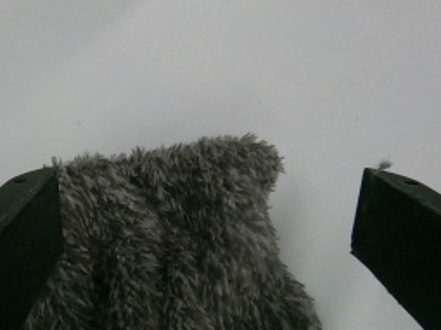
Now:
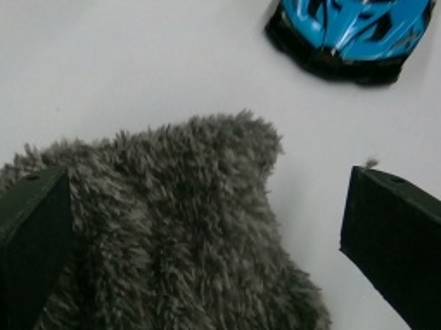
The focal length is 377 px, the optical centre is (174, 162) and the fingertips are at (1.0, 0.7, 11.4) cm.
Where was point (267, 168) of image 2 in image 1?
[268, 186]
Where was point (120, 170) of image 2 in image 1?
[134, 182]
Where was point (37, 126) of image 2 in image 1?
[59, 139]
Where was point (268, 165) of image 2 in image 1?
[270, 183]
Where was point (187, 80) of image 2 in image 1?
[199, 100]
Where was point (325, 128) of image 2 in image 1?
[328, 149]
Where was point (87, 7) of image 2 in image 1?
[109, 28]
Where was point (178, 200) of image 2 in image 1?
[185, 212]
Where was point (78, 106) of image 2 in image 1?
[98, 121]
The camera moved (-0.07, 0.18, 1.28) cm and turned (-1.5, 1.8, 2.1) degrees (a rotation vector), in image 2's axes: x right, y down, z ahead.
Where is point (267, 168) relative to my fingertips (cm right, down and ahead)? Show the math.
Match in image 1: (268, 186)
Lens distortion: small
Without the rotation = (268, 186) rotated by (1.5, -1.8, -2.1) degrees = (256, 173)
Parallax in x = 256 - 267 = -11 px
Pixels from centre = 256 - 174 = 82 px
Depth = (focal length * move right - pixels from centre * move ahead) / parallax = (377 * (-0.07) - 82 * 1.28) / (-11) = (-26.39 - 104.96) / (-11) = -131.35 / (-11) = 11.9 cm
Right of the camera = (x - centre x) * depth / focal length = (267 - 174) * 11.9 / 377 = 2.9 cm
Down from the camera = (y - centre y) * depth / focal length = (168 - 162) * 11.9 / 377 = 0.2 cm
From the fingertips = (right, down, depth) - fingertips = (2.9, 0.2, 11.9) - (1.0, 0.7, 11.4) = (1.9, -0.5, 0.5) cm
Would closing now pinch that exact spot? maybe
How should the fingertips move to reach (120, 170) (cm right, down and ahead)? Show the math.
Match in image 1: (134, 182)
Lens distortion: small
Without the rotation = (134, 182) rotated by (1.5, -1.8, -2.1) degrees = (123, 174)
Parallax in y = 174 - 170 = 4 px, too small to triangulate
Depth ≈ 12.0 cm
Right of the camera = (x - centre x) * depth / focal length = (120 - 174) * 12.0 / 377 = -1.7 cm
Down from the camera = (y - centre y) * depth / focal length = (170 - 162) * 12.0 / 377 = 0.3 cm
From the fingertips = (right, down, depth) - fingertips = (-1.7, 0.3, 12.0) - (1.0, 0.7, 11.4) = (-2.7, -0.4, 0.6) cm
Would closing now pinch that exact spot? maybe
